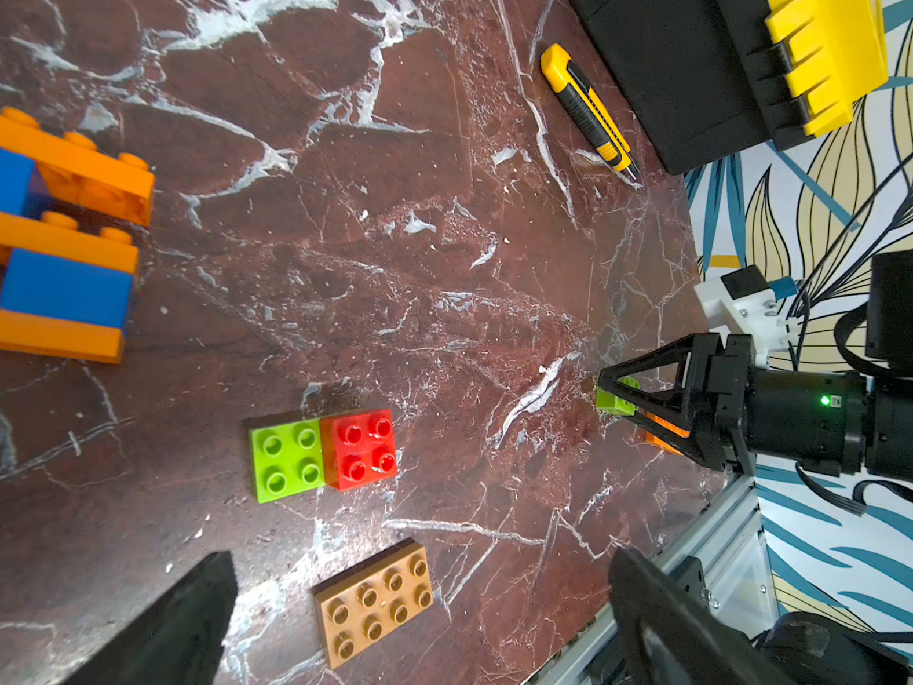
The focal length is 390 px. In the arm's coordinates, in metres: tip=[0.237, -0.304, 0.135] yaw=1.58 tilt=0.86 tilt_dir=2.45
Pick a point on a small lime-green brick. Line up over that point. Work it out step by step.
Small lime-green brick: at (289, 469)
Spot straight below the gripper: (280, 492)
Offset right in the picture ≈ 0.005 m
Offset up in the picture ≈ 0.009 m
Picture right, in the arm's axes = (cos(yaw), sin(yaw)) = (cos(1.58), sin(1.58)) = (-0.009, 1.000)
Picture up, in the arm's axes = (-sin(yaw), cos(yaw)) = (-1.000, -0.009)
Move = offset right · picture right + offset up · picture up = 0.005 · (-0.009, 1.000) + 0.009 · (-1.000, -0.009) = (-0.009, 0.005) m
New position = tip + move = (0.237, -0.304) + (-0.009, 0.005) = (0.228, -0.299) m
Length of the move = √((-0.009)² + 0.005²) = 0.010 m
Lined up to begin with (within 0.02 m)? 0.010 < 0.02, so yes
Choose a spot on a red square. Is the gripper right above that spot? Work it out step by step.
Red square: at (358, 438)
Spot straight below the gripper: (280, 492)
Offset right in the picture ≈ 0.029 m
Offset up in the picture ≈ 0.023 m
Picture right, in the arm's axes = (cos(yaw), sin(yaw)) = (cos(1.58), sin(1.58)) = (-0.009, 1.000)
Picture up, in the arm's axes = (-sin(yaw), cos(yaw)) = (-1.000, -0.009)
Move = offset right · picture right + offset up · picture up = 0.029 · (-0.009, 1.000) + 0.023 · (-1.000, -0.009) = (-0.023, 0.029) m
New position = tip + move = (0.237, -0.304) + (-0.023, 0.029) = (0.214, -0.275) m
Length of the move = √((-0.023)² + 0.029²) = 0.037 m
Lined up (within 0.02 m)? 0.037 ≥ 0.02, so no
